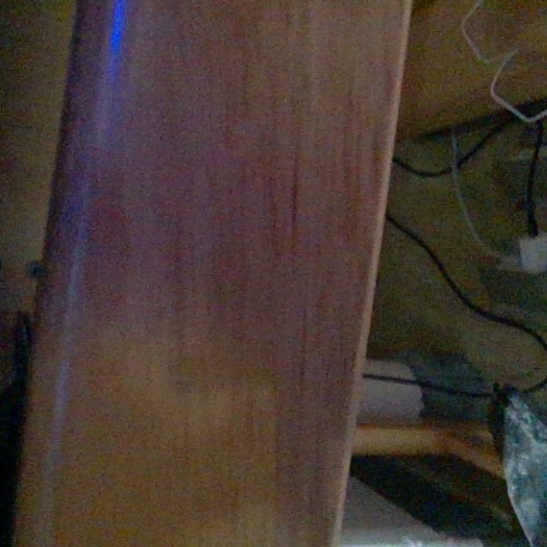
wrist image vertical delta from the gripper axis to the wooden board at pixel (216,275): up by 0.033 metres
the wooden board at pixel (216,275) left/right from fingers: left by 0.009 metres
the wooden board at pixel (216,275) depth value: 0.073 metres
